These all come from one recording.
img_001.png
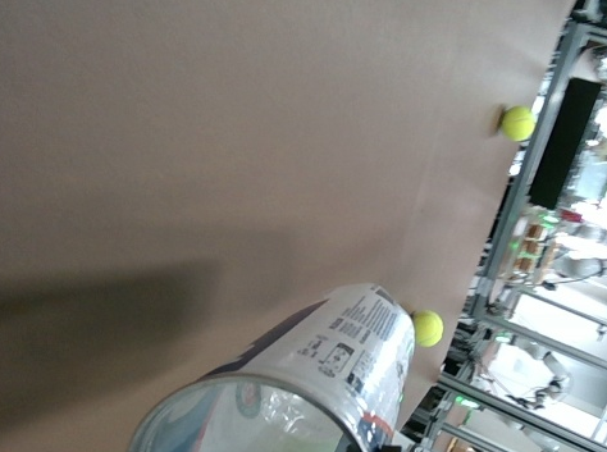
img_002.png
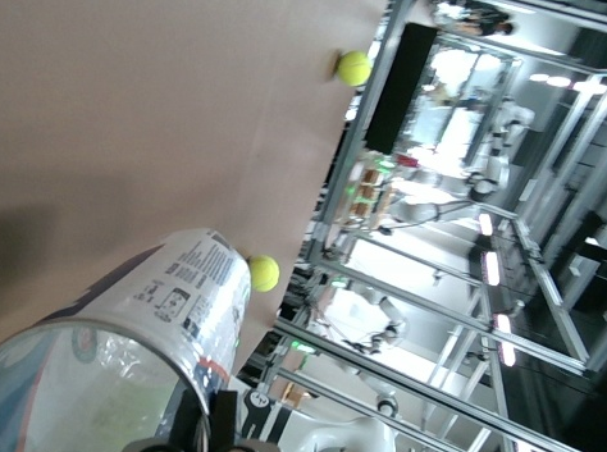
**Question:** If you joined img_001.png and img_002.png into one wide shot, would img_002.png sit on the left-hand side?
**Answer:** no

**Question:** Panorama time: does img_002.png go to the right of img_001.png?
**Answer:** yes

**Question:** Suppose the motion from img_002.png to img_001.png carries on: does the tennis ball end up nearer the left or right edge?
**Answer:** right

